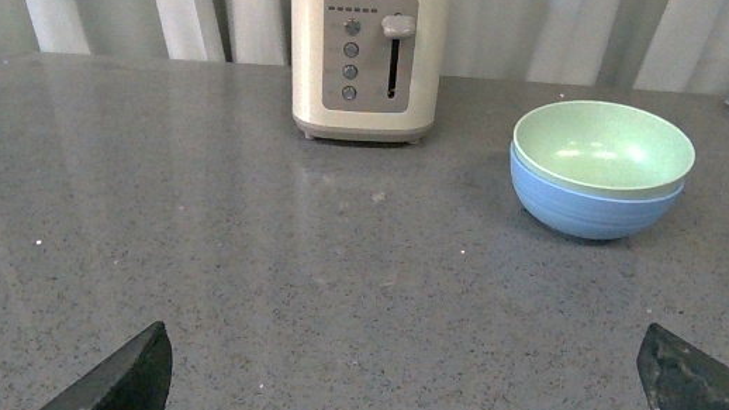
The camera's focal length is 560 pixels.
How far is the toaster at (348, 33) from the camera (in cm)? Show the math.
Physical size: about 14.0 cm
Edge pixels: (293, 31), (444, 39)
Size in pixels = sqrt((444 - 293)^2 + (39 - 31)^2) = 151 px
Distance from the camera = focal length * physical size / size in pixels = 560 * 14.0 / 151 = 51.9 cm
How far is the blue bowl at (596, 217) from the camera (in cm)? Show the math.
Physical size: about 11.0 cm
Edge pixels: (512, 181), (659, 218)
Size in pixels = sqrt((659 - 512)^2 + (218 - 181)^2) = 152 px
Distance from the camera = focal length * physical size / size in pixels = 560 * 11.0 / 152 = 40.5 cm
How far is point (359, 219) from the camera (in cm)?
46.7
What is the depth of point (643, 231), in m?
0.464
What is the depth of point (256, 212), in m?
0.473
